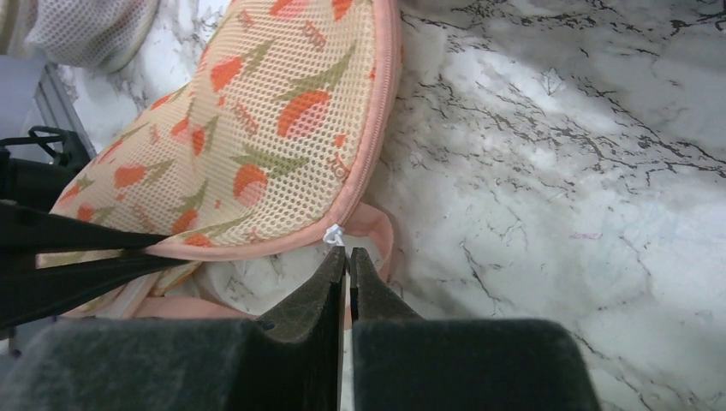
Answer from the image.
1. At what distance from the camera does point (688, 84) appear, in centimetres?
12.9
2. Work out how far point (490, 366) is from point (173, 227). Report lengths in centimetres.
23.2
3. Is point (381, 27) or point (173, 227) the nearer one?
point (381, 27)
4. From this vantage point, how far off is point (490, 366), in centimetres?
3.1
5. please estimate depth for point (552, 229)
Report lengths in centimetres.
14.8
6. Seen from the camera, which is farther off, point (518, 24) or point (621, 329)?
point (518, 24)
7. Straight-line distance, point (552, 229) to point (621, 329), in centimetres?
4.2
